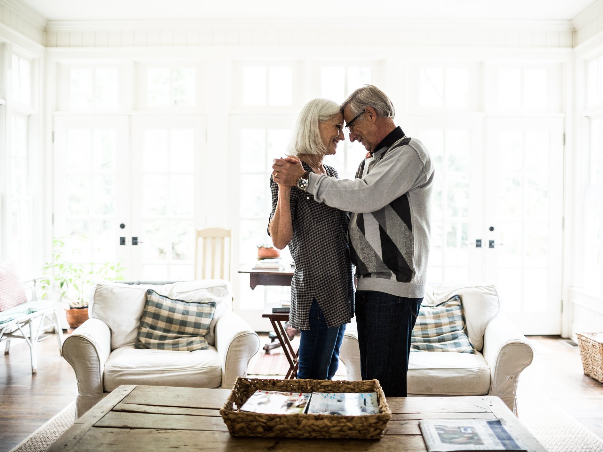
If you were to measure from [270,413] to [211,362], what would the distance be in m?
1.34

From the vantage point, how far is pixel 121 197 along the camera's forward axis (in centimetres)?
491

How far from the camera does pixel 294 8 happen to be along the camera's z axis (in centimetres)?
438

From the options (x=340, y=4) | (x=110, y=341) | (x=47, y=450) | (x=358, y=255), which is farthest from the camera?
(x=340, y=4)

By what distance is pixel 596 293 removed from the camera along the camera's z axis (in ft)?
14.1

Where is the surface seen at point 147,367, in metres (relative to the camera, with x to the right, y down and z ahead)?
(-0.81, 0.75, 2.61)

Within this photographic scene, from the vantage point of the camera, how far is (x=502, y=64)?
187 inches

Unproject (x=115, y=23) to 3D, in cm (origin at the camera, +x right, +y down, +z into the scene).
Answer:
(-180, -196, 478)

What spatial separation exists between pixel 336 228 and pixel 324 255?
0.11m

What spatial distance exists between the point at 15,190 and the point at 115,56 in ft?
5.22

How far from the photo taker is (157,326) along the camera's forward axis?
2.97m

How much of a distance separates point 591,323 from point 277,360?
2814 millimetres

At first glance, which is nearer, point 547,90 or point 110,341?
point 110,341

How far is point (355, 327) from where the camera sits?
9.18 feet

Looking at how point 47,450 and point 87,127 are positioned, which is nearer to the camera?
point 47,450

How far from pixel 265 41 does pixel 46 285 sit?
314 cm

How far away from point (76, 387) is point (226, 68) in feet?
10.2

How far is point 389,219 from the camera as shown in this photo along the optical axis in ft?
5.28

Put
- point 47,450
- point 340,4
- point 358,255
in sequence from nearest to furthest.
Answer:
point 47,450
point 358,255
point 340,4

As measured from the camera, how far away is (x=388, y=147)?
1693mm

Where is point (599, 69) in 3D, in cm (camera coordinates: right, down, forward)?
(272, -143, 438)

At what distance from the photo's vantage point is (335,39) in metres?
4.69

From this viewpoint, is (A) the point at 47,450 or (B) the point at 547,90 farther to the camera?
(B) the point at 547,90
